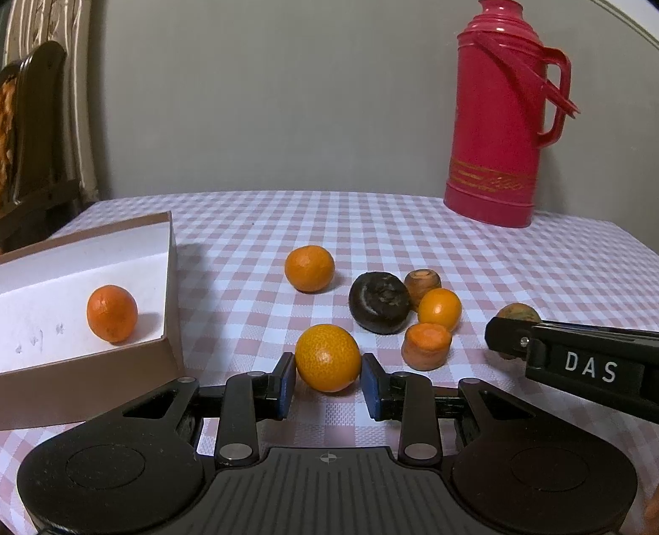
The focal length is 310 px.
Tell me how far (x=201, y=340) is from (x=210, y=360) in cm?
2.1

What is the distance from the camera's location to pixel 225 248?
1.056 feet

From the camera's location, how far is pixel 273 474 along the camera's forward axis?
52mm

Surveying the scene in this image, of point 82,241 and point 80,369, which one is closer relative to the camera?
point 80,369

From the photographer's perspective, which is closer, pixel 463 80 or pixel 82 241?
pixel 82 241

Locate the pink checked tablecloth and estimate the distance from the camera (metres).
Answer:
[371, 229], 0.372 metres

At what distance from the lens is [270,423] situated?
141mm

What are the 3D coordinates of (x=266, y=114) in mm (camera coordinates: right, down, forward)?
(-108, -268, 497)

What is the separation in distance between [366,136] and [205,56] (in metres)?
0.335

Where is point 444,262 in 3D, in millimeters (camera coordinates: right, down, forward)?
(115, -6, 303)

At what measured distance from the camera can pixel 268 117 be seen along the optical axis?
1.641 ft

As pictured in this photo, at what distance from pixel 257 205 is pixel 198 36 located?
363mm

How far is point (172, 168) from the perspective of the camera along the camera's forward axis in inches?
21.60

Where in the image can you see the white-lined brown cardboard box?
[170, 289]

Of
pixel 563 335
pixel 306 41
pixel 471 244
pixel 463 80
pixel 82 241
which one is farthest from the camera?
pixel 306 41

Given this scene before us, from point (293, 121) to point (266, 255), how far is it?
1.012 ft

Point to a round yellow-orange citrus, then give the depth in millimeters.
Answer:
(326, 356), 138 millimeters

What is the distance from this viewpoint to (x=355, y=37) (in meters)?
0.426

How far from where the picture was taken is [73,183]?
47.3 cm

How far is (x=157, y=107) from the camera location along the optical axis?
1.610 ft
